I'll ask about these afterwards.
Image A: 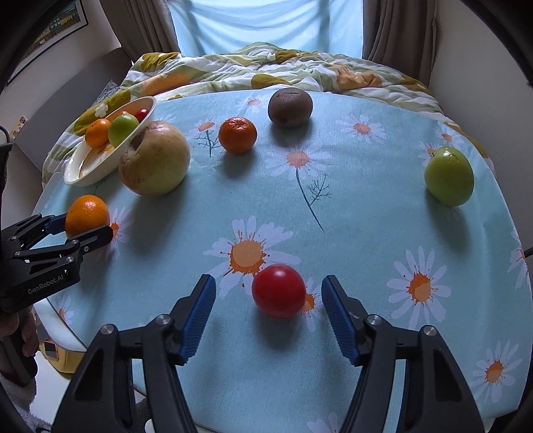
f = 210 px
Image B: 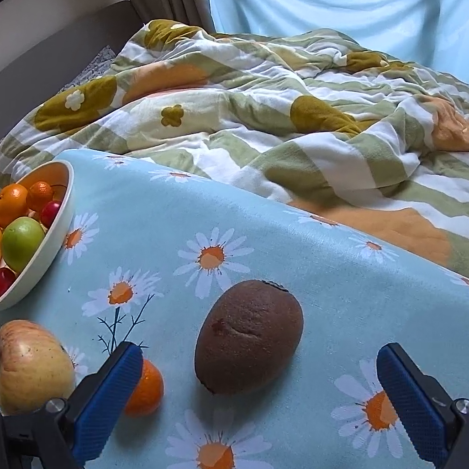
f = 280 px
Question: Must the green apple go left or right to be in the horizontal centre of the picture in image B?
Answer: Right

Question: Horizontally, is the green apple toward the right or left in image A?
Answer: Left

